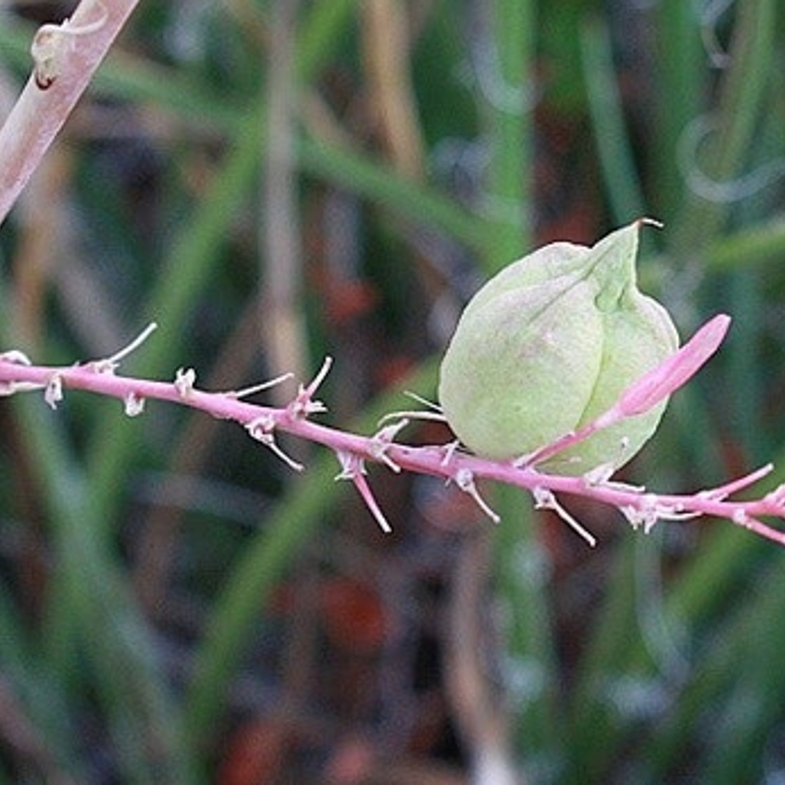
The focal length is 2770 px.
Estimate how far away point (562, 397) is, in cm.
34.7
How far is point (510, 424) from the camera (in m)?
0.349
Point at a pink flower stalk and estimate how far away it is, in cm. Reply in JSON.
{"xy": [464, 471], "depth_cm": 35.1}
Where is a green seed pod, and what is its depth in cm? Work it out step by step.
Location: (555, 354)
Endpoints: (473, 451), (639, 222)
Apparent size = √((639 - 473)² + (451 - 222)²) = 283 px
Actual size ≈ 3.6 cm
Distance from the camera = focal length · actual size / apparent size = 2770 · 3.6 / 283 = 35.2 cm
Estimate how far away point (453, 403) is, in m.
0.354
